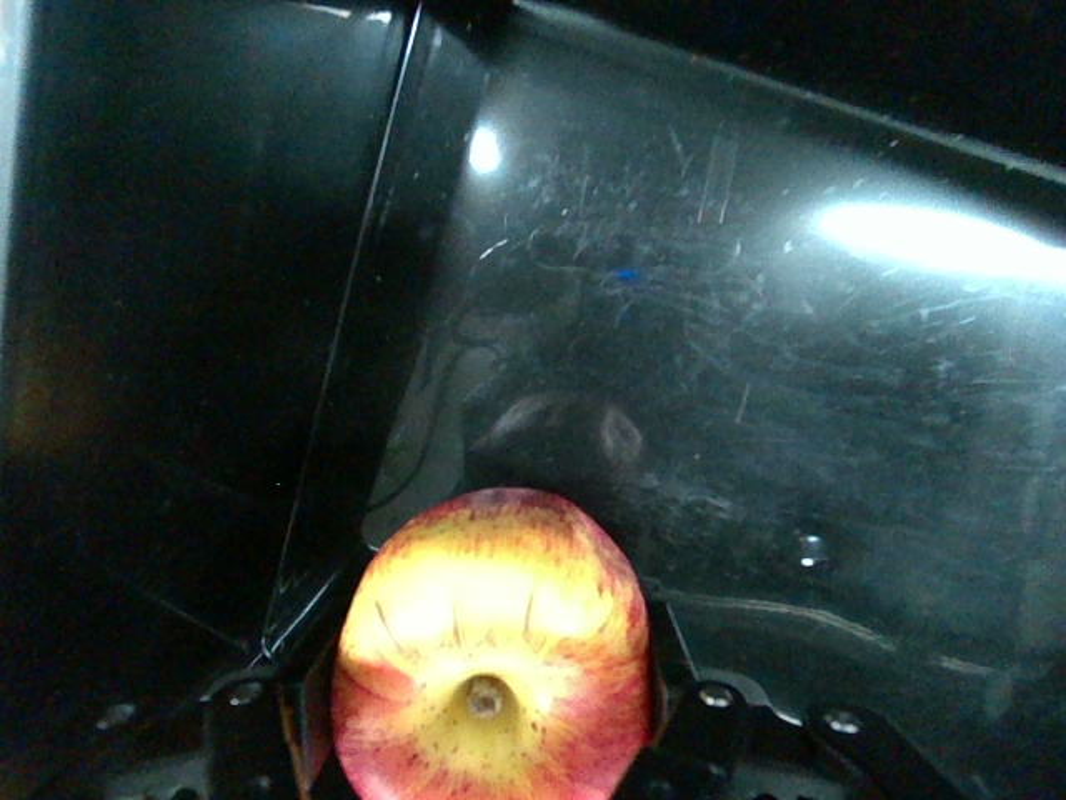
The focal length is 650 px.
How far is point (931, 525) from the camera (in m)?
0.175
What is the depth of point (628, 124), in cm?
16.3
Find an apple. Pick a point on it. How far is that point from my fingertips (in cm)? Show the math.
Where the fingertips would meet: pixel (497, 651), depth: about 16.4 cm
Apple: pixel (490, 674), depth: about 12.4 cm
Ahead = object depth - fingertip depth = 12.4 - 16.4 = -4.0 cm
Right of the fingertips: about 0.1 cm
Down from the fingertips: about -1.1 cm
Distance = sqrt(ahead^2 + right^2 + down^2) = sqrt((-4.0)^2 + 0.1^2 + (-1.1)^2) = 4.1 cm
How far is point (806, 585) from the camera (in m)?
0.185
